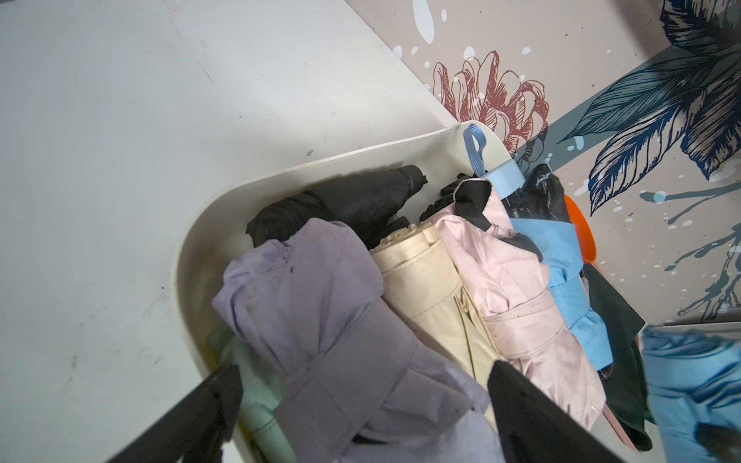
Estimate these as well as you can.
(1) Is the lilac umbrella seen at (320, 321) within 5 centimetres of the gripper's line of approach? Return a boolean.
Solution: true
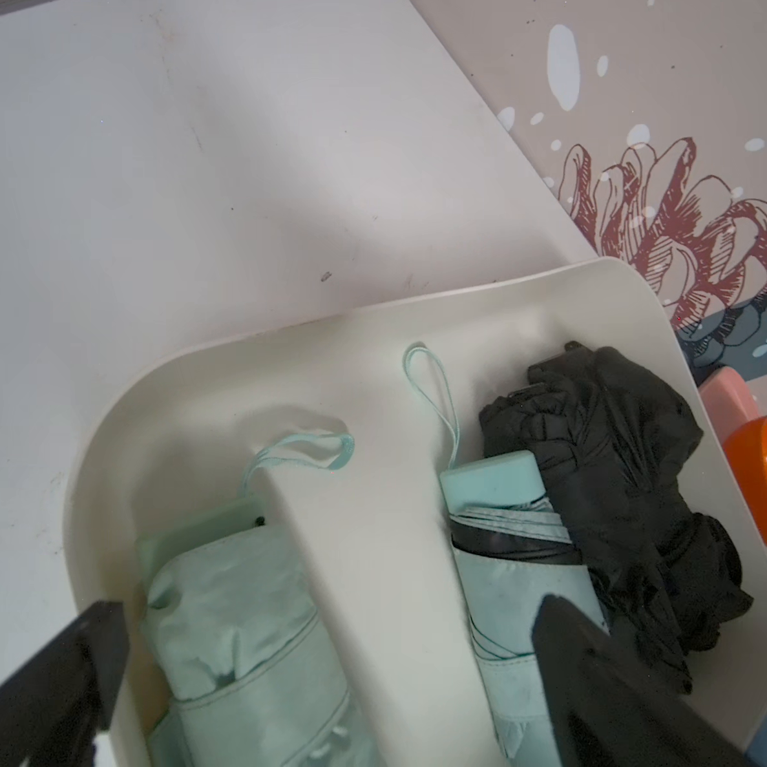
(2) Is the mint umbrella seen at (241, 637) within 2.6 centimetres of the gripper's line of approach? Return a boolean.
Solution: false
